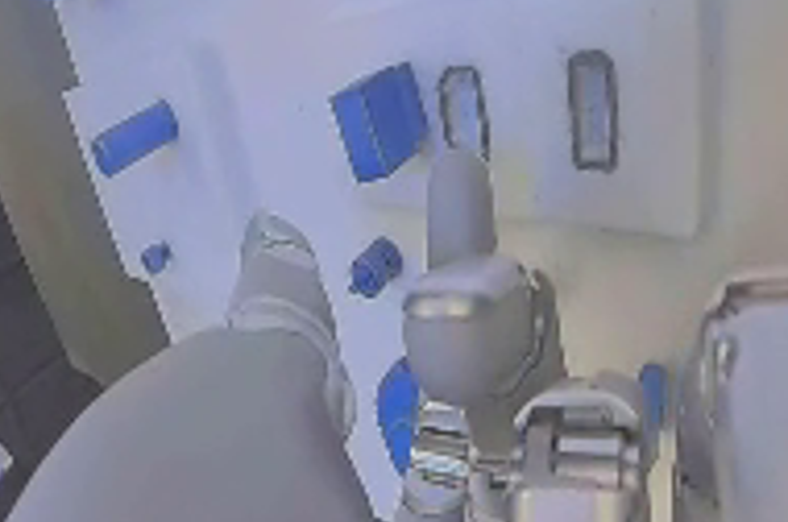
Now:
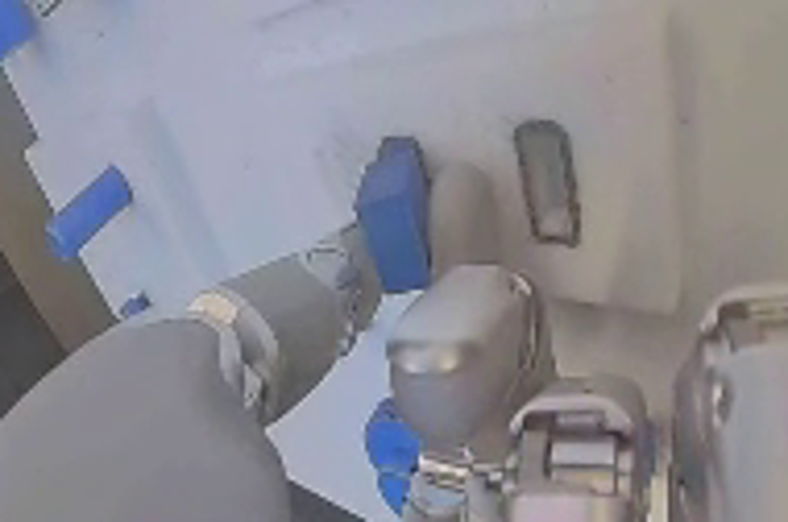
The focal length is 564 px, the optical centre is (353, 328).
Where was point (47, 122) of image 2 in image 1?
[89, 67]
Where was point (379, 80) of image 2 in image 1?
[448, 14]
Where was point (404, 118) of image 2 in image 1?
[466, 50]
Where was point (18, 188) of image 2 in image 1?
[48, 131]
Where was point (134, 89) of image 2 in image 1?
[197, 28]
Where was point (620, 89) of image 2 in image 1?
[659, 25]
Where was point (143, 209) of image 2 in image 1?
[185, 143]
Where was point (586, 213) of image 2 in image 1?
[624, 140]
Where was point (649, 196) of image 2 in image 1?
[677, 123]
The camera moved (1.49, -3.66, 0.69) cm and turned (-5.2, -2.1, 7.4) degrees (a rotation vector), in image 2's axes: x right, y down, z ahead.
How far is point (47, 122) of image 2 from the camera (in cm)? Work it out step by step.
In image 1: (89, 67)
Lens distortion: too large to triangulate
Depth: about 28.3 cm
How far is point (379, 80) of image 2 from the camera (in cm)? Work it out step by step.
In image 1: (448, 14)
Lens distortion: too large to triangulate
Depth: about 12.7 cm
